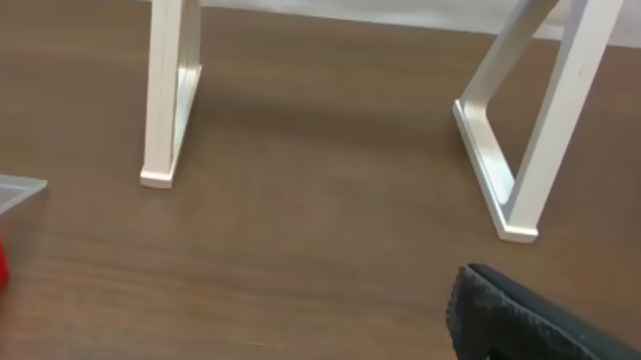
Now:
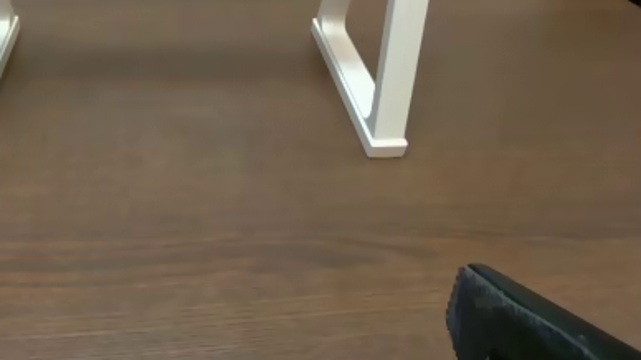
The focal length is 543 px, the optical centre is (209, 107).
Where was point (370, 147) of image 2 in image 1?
[503, 231]
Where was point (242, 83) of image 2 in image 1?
[389, 152]
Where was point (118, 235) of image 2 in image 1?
[288, 271]
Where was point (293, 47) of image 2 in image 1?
[434, 123]
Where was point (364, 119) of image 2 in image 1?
[499, 205]
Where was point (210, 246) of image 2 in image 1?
[362, 294]
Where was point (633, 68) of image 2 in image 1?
out of view
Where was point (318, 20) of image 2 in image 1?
[460, 102]
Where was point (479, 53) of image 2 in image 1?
[614, 154]
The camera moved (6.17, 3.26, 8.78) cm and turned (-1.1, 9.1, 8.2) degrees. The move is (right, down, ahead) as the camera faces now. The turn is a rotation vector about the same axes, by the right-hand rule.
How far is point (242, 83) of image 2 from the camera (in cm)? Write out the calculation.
In image 1: (389, 152)
Lens distortion: small
With the camera's turn undone = (389, 152) rotated by (1.1, -9.1, -8.2) degrees = (301, 121)
Disparity in x = 301 − 242 = 59 px
Pixels from centre = 301 − 209 = 92 px
Depth = (focal length × move right − pixels from centre × move ahead) ÷ disparity = (543 × 6.17 − 92 × 8.78) ÷ 59 = (3350.31 − 807.76) ÷ 59 = 2542.55 ÷ 59 = 43.1 cm
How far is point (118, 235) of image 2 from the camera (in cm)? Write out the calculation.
In image 1: (288, 271)
Lens distortion: small
With the camera's turn undone = (288, 271) rotated by (1.1, -9.1, -8.2) degrees = (223, 251)
Disparity in x = 223 − 118 = 105 px
Pixels from centre = 223 − 209 = 14 px
Depth = (focal length × move right − pixels from centre × move ahead) ÷ disparity = (543 × 6.17 − 14 × 8.78) ÷ 105 = (3350.31 − 122.92) ÷ 105 = 3227.39 ÷ 105 = 30.7 cm
